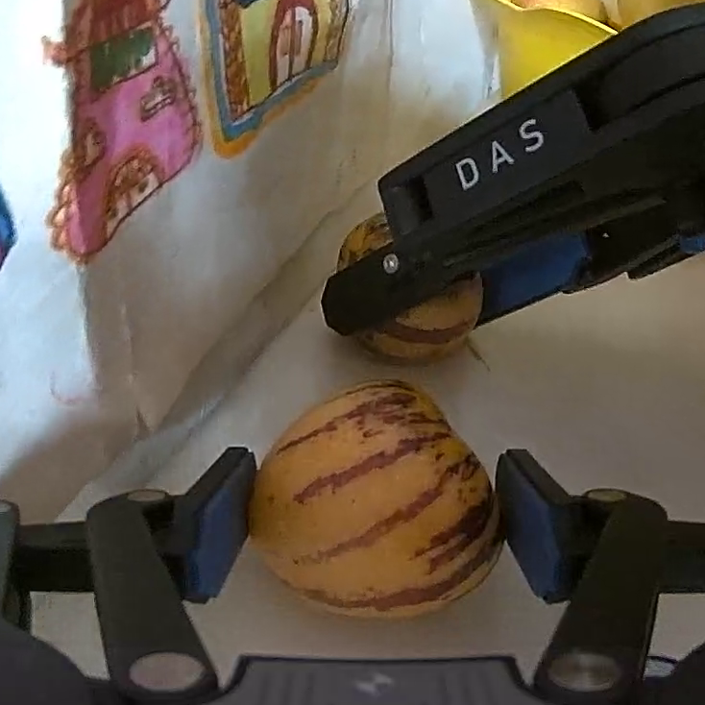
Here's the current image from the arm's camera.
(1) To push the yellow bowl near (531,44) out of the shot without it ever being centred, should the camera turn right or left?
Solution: Left
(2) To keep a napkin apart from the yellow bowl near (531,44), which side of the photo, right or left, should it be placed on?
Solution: Left
